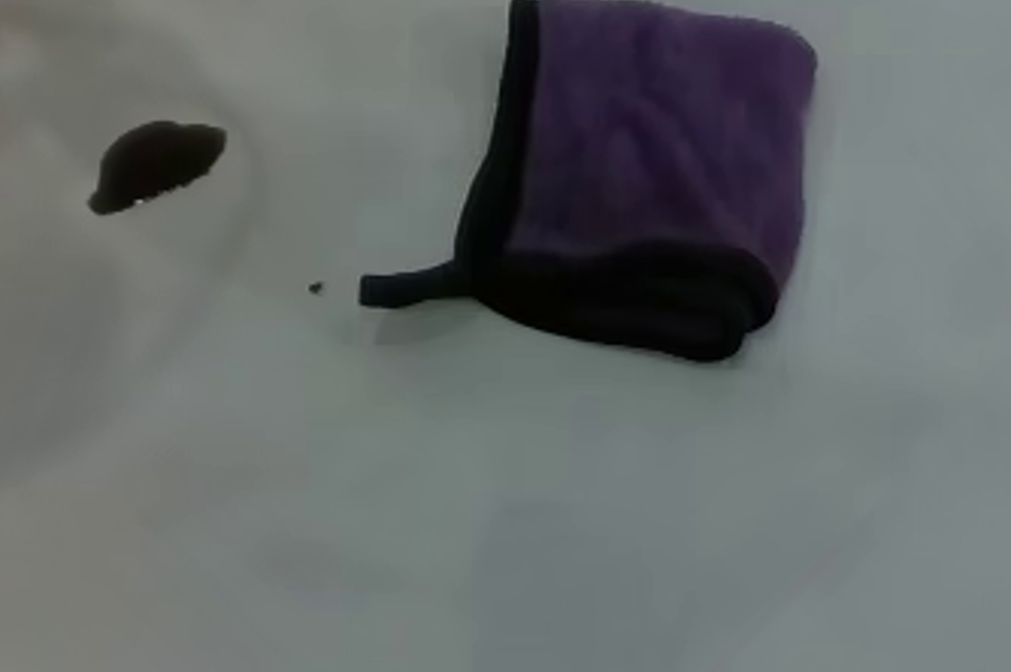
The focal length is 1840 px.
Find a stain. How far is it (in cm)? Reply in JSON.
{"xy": [161, 155], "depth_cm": 61.3}
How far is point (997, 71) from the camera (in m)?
0.623
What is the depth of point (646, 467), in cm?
54.8
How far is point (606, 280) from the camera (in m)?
0.563
